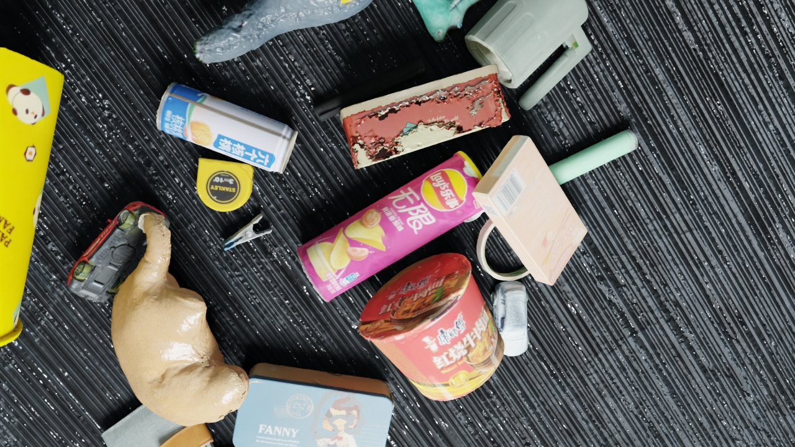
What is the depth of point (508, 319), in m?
0.657
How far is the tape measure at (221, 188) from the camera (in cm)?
61.8
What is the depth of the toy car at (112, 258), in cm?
60.2
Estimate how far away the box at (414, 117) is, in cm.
60.3
